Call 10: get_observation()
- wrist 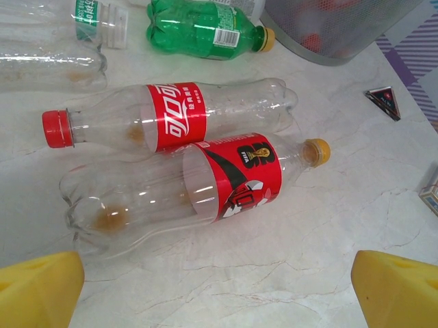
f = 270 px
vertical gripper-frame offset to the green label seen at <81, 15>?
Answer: 89mm up
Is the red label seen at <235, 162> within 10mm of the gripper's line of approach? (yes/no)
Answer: No
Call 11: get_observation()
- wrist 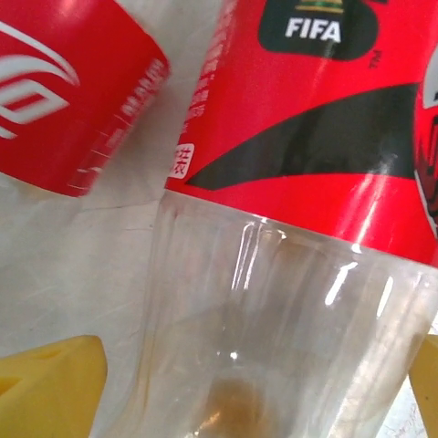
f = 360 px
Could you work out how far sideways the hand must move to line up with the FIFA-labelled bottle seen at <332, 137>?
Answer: 12mm right
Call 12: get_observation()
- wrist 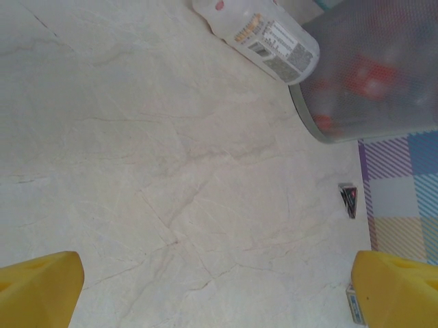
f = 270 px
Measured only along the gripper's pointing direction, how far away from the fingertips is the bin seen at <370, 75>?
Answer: 279mm
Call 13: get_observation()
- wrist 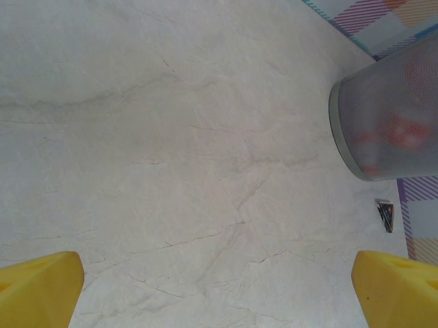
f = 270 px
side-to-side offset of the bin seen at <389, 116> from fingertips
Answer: 273mm right
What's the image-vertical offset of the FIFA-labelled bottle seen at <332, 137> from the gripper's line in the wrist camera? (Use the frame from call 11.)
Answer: 59mm up
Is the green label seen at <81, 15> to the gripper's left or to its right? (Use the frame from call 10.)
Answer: Left
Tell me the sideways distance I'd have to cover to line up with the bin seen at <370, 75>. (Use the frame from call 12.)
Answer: 193mm right
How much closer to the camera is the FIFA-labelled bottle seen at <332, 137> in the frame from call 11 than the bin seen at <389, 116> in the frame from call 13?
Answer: 359mm
